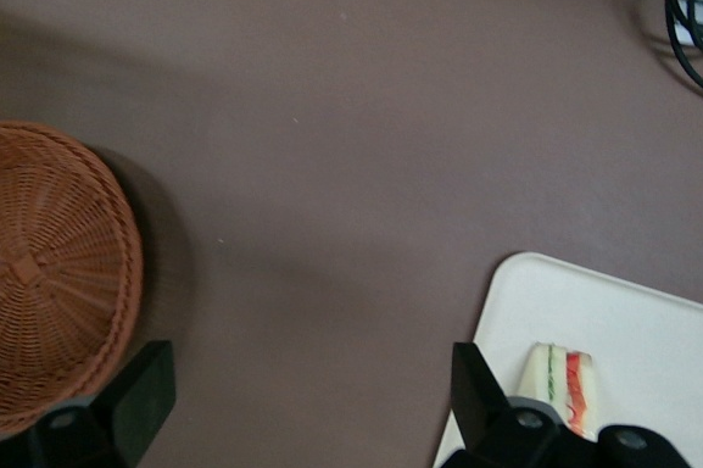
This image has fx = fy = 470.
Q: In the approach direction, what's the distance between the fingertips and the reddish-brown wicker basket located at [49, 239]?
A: 313 mm
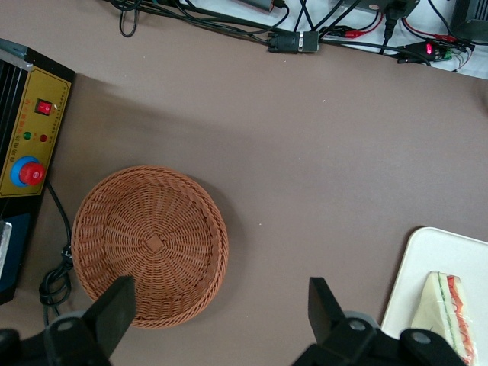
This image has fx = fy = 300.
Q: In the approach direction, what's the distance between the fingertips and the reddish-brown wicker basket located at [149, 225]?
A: 390 mm
